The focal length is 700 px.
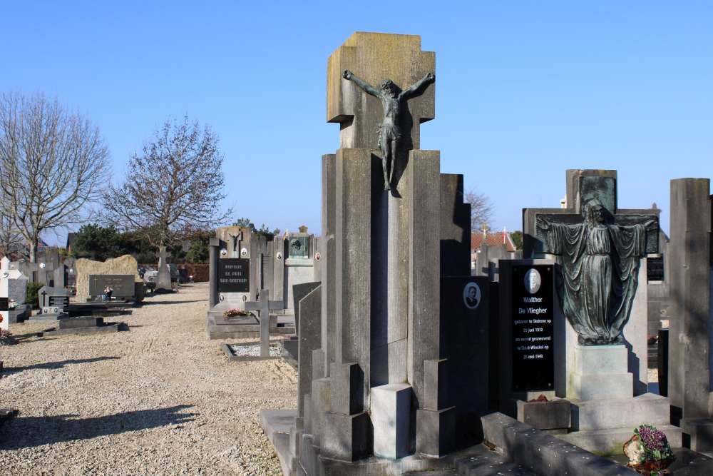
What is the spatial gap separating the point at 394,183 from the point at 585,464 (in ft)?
8.08

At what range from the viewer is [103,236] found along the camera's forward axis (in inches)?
1895

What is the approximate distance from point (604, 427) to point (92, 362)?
957 cm

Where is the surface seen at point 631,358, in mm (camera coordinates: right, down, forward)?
(2657, 1165, 6742)

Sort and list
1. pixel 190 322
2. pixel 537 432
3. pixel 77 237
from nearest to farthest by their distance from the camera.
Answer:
pixel 537 432 → pixel 190 322 → pixel 77 237

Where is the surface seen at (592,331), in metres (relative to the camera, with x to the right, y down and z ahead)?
(2.22, 0.88, 6.58)

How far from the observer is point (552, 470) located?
15.5 feet

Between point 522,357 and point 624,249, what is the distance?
146 centimetres

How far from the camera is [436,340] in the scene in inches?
215

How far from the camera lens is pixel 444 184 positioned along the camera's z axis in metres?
6.20

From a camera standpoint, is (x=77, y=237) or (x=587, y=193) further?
(x=77, y=237)

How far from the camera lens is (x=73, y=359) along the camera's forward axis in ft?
42.8

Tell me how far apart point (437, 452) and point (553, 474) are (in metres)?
0.87

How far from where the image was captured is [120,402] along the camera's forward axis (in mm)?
9336

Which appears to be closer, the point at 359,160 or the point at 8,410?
the point at 359,160

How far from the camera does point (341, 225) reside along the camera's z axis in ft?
17.5

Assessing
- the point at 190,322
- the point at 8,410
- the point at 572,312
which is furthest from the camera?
the point at 190,322

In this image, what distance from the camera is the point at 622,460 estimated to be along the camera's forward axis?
5.93m

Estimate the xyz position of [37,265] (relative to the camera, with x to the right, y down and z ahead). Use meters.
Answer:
(-12.98, 1.13, 28.36)

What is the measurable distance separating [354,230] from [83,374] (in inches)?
313

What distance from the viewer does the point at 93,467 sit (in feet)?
21.8

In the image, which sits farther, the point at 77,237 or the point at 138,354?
the point at 77,237

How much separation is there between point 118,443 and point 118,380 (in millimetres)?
3849
